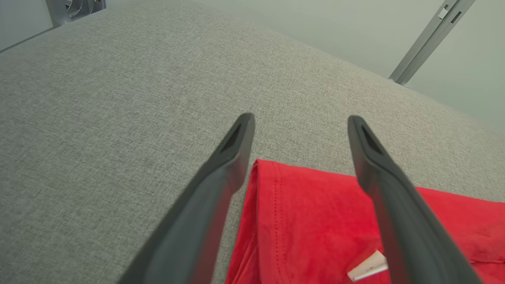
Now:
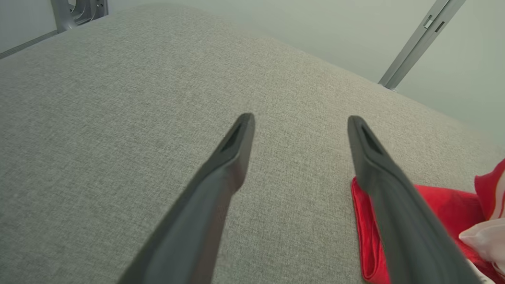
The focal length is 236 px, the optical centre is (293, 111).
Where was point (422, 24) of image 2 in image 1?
[437, 14]
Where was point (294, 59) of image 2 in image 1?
[301, 56]
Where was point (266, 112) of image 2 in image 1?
[272, 119]
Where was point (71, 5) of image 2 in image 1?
[67, 1]
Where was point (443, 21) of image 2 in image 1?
[460, 12]
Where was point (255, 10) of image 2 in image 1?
[258, 2]
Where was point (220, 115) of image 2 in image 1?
[219, 124]
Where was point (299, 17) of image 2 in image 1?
[305, 8]
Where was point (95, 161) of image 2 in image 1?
[73, 187]
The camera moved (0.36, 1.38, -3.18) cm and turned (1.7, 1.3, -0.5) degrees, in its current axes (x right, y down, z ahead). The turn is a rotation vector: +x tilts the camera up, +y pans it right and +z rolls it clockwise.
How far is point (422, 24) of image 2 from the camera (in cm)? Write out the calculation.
Same point in image 1: (437, 14)
Lens distortion: small
Corrected for the turn = (437, 14) rotated by (-1.7, -1.3, 0.5) degrees = (429, 25)
Shift in x = 429 - 422 = 7 px, too small to triangulate
Depth by eye ≈ 66.0 cm
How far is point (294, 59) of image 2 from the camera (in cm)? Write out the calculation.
Same point in image 1: (301, 56)
Lens distortion: small
Corrected for the turn = (301, 56) rotated by (-1.7, -1.3, 0.5) degrees = (296, 63)
Shift in y = 63 - 59 = 4 px, too small to triangulate
Depth by eye ≈ 39.5 cm
